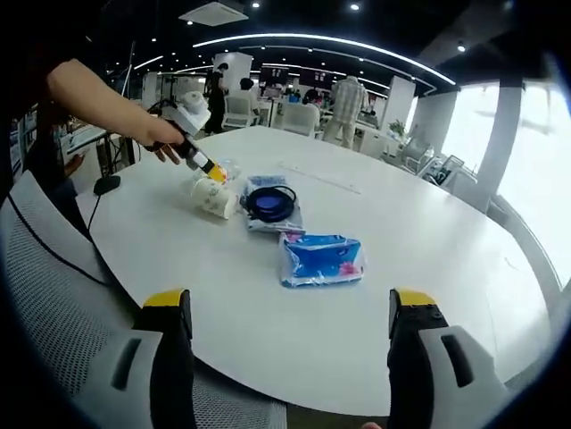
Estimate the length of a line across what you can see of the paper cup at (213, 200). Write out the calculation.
Actual span ~ 5.4 cm
Edges: (208, 211), (221, 185)
Span in pixels = sqrt((221 - 208)**2 + (211 - 185)**2) = 29 px
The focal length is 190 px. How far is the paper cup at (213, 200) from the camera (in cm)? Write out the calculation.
Depth = focal length * actual span / span in pixels = 190 * 5.4 / 29 = 35.4 cm
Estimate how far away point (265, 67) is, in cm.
290.5
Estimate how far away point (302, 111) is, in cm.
229.7
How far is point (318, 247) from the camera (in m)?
0.27
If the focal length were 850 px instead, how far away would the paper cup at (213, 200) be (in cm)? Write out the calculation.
Depth = focal length * actual span / span in pixels = 850 * 5.4 / 29 = 158.3 cm
